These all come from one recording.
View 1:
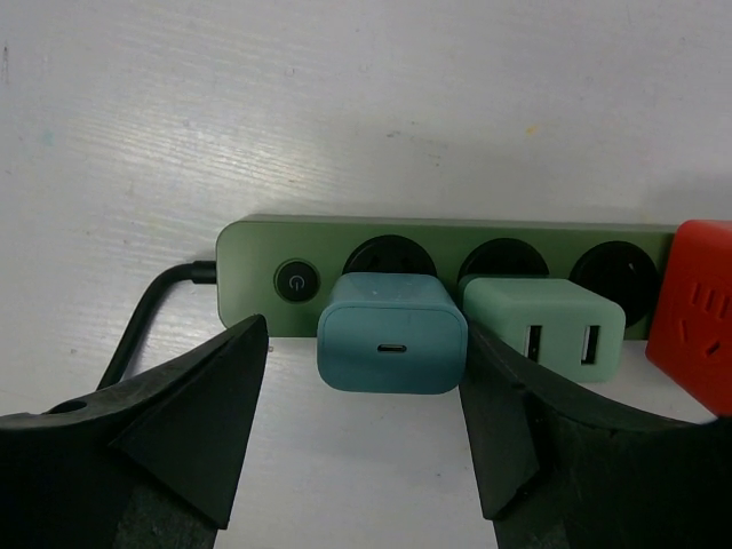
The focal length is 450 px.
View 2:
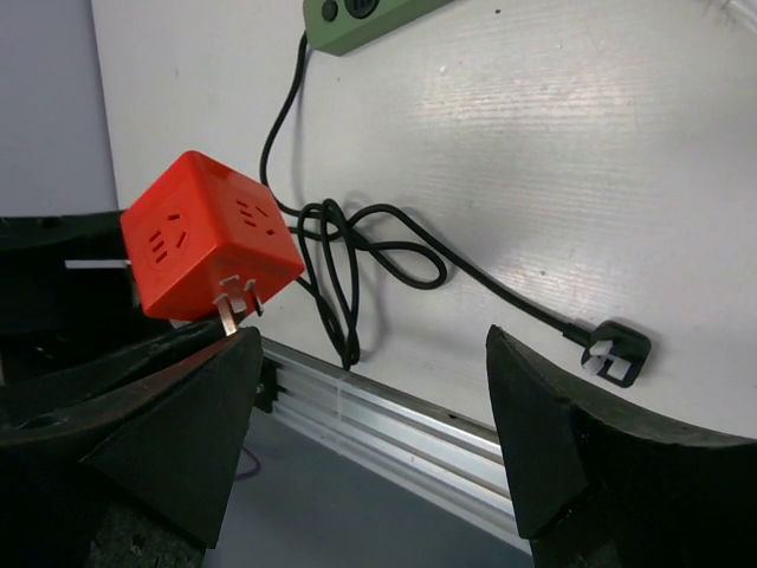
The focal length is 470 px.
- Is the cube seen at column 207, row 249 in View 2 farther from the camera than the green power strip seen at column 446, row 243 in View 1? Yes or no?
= Yes
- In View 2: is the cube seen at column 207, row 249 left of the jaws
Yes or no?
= Yes
